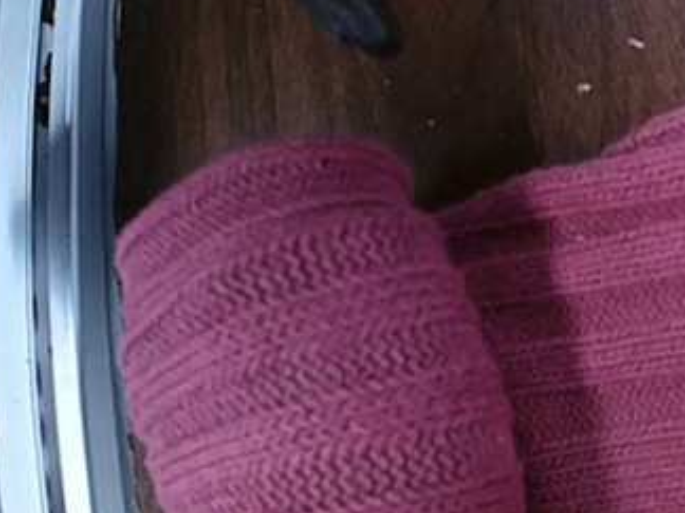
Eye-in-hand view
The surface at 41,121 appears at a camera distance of 17.3cm.
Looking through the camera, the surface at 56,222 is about 15.9cm away.
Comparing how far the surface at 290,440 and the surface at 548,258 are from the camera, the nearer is the surface at 290,440.
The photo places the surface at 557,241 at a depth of 8.6cm.
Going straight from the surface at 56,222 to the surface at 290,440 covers 11.5cm.
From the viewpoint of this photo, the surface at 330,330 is 6.9cm away.
